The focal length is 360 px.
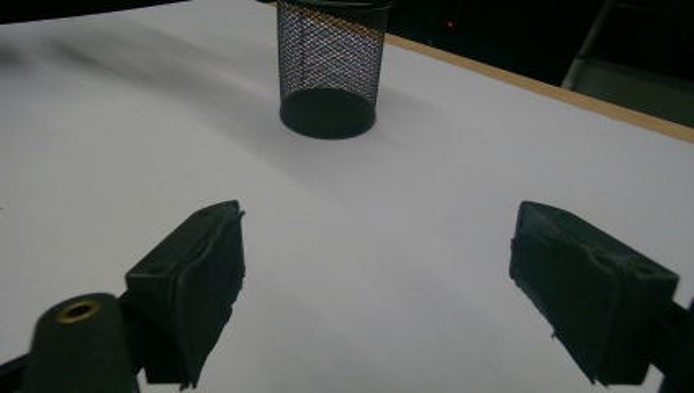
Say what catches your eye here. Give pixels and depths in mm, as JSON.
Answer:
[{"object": "cup", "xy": [329, 66], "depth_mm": 249}]

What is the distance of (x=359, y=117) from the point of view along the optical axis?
0.283 m

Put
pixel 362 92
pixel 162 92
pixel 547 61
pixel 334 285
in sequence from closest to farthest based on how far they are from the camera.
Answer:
pixel 334 285
pixel 362 92
pixel 162 92
pixel 547 61

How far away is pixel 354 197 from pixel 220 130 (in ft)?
0.425

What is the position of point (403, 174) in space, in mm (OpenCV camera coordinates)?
(41, -16, 254)

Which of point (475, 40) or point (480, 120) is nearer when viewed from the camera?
point (480, 120)

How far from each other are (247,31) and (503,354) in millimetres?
472

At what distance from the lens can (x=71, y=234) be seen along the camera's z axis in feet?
0.632

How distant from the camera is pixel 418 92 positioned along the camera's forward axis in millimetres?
363

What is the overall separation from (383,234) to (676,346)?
0.153 metres

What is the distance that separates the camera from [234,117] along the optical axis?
0.984 feet

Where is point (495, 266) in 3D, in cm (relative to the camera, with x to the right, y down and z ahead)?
(8.2, 3.8, 19.5)

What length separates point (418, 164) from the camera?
10.41 inches

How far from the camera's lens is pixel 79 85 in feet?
1.065

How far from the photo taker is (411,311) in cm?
17.1

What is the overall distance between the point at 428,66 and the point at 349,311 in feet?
1.123

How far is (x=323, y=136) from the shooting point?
281 millimetres

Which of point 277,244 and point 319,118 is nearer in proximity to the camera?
point 277,244
